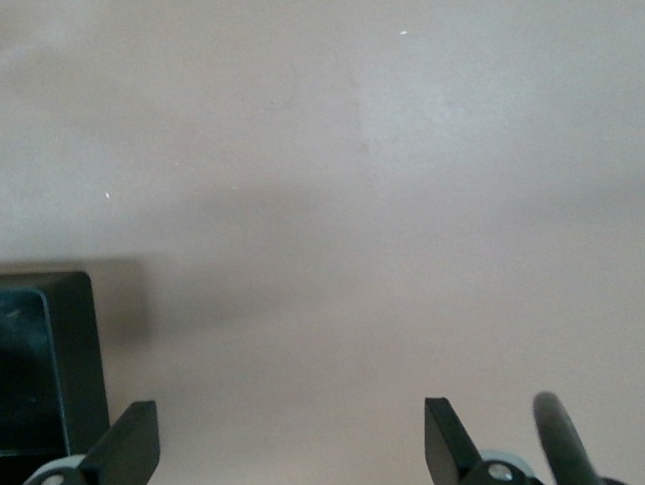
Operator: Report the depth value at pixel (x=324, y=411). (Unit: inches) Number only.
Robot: 21
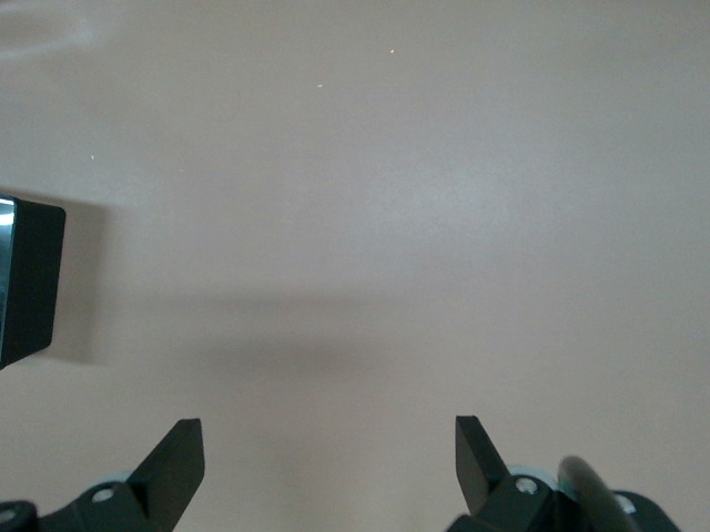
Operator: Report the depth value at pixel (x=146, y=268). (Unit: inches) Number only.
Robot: 26
